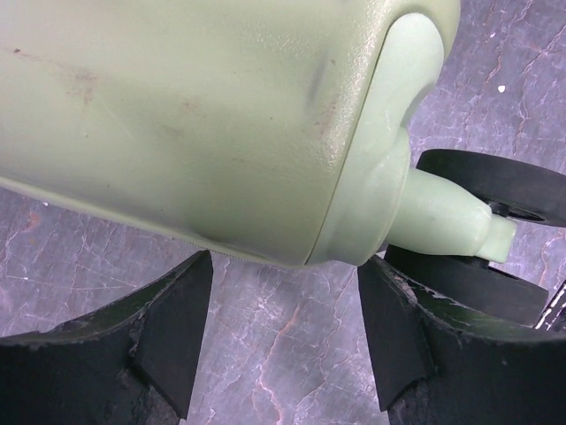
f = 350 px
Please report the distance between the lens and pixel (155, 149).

Approximately 0.092 m.

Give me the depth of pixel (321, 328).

Approximately 0.316 m.

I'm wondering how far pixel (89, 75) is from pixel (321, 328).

Approximately 0.280 m.

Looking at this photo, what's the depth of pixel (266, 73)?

Approximately 0.087 m.

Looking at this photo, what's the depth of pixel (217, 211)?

Approximately 0.095 m.

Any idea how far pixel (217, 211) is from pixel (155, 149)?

Approximately 0.023 m.

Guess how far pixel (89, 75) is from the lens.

Approximately 0.091 m.

